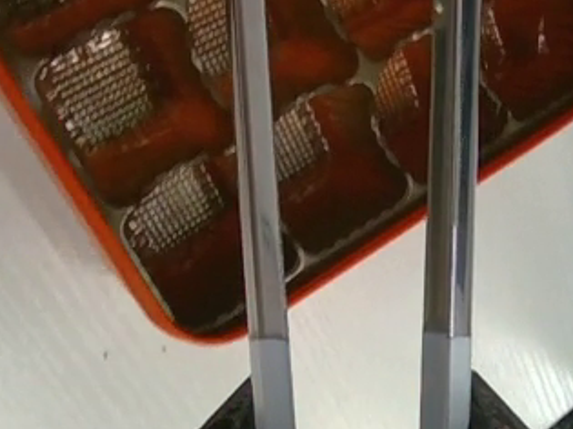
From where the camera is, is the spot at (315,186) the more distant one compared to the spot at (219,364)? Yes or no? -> no
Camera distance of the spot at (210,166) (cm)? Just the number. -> 23.3
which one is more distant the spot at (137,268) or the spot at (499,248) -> spot at (499,248)
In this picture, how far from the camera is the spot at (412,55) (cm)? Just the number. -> 24.8
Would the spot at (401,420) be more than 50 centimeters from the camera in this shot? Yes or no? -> no
